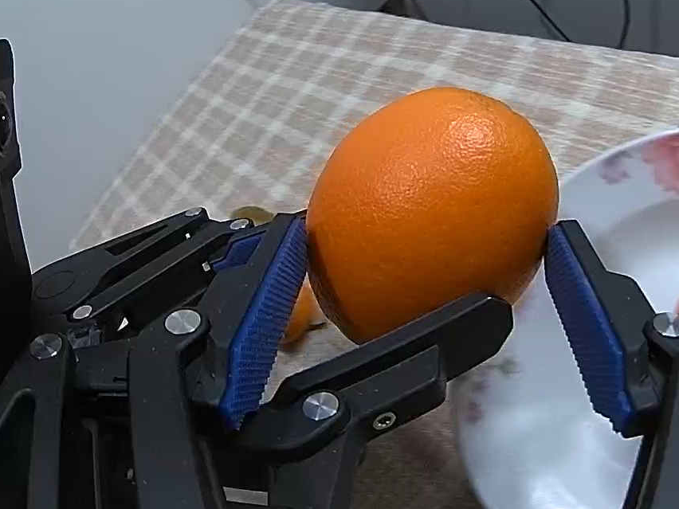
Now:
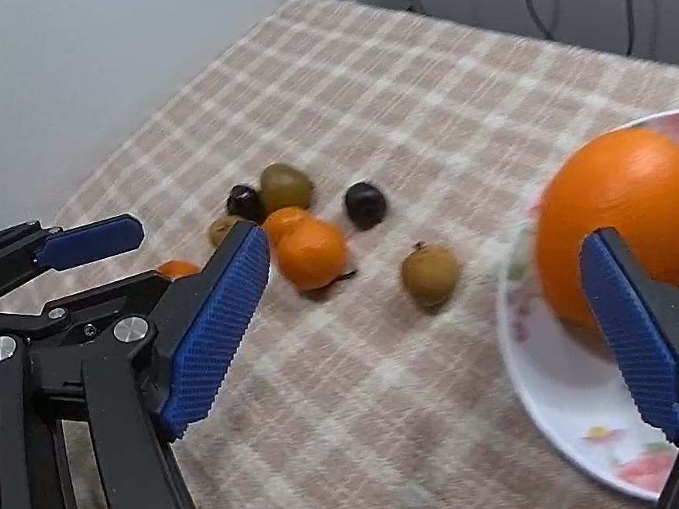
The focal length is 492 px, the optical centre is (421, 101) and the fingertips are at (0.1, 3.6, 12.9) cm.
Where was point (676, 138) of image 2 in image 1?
[660, 164]
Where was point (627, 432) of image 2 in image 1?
out of view
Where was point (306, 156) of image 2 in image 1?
[276, 191]
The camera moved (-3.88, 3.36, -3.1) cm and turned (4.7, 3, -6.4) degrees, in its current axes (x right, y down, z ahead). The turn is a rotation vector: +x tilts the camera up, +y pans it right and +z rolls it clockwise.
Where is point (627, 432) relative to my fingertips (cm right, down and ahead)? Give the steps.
Same point in image 1: out of view, so can't triangulate
Depth by eye ≈ 13.2 cm
Right of the camera ≈ 7.2 cm
Down from the camera ≈ 11.6 cm
Offset = (right, down, depth) - fingertips = (7.2, 11.6, 13.2) - (0.1, 3.6, 12.9) = (7.1, 8.0, 0.3) cm
If I closed now, would that point be between the fingertips? no
